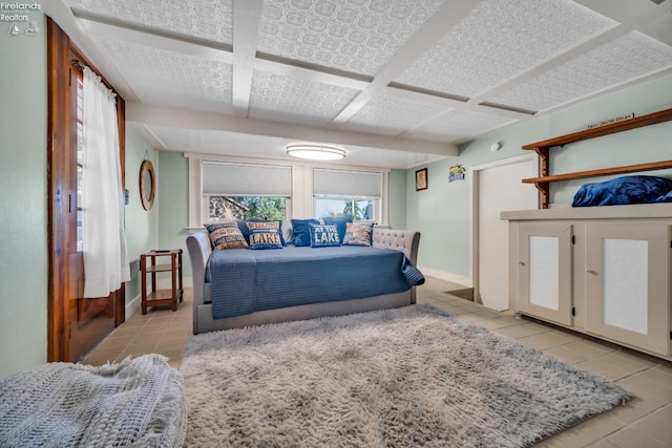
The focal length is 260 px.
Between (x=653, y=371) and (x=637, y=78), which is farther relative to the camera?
(x=637, y=78)

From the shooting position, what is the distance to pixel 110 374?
43.8 inches

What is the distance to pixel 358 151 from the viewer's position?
4113 mm

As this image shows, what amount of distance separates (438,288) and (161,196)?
4468mm

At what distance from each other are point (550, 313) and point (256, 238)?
316 centimetres

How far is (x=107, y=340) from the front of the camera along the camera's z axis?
215cm

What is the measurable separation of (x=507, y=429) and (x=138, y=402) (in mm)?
1523

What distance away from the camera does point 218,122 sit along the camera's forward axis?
301 cm

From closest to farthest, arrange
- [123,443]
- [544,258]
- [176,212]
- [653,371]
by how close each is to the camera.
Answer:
[123,443], [653,371], [544,258], [176,212]

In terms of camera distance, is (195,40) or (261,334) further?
(261,334)

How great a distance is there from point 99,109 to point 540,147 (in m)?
4.27

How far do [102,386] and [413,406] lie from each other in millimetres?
1357

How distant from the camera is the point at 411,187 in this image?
17.8ft

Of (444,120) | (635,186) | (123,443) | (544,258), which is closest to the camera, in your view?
(123,443)

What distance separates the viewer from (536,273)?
247cm

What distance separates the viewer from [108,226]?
6.69 feet

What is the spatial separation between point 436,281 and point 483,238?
1.05 m

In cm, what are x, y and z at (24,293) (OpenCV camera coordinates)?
(-161, 36, 133)

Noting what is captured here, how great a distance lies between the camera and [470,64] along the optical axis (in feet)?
6.71

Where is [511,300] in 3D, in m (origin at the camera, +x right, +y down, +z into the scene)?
(1.84, 0.80, 2.69)

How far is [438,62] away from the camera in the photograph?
202cm

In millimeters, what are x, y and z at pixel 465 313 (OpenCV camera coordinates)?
(1400, 964, 2775)

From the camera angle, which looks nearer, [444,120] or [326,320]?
[326,320]
